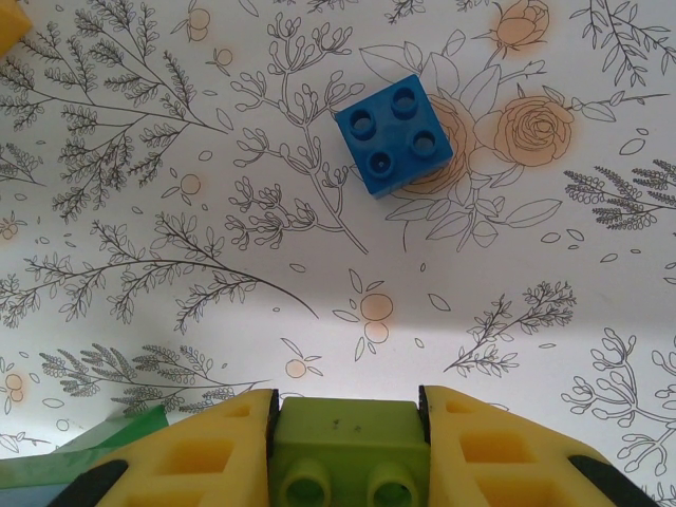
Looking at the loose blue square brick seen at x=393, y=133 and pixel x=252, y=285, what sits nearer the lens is the loose blue square brick seen at x=393, y=133.
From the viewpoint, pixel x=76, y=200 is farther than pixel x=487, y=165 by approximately 31 millimeters.
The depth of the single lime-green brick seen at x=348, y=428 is 81 millimeters.
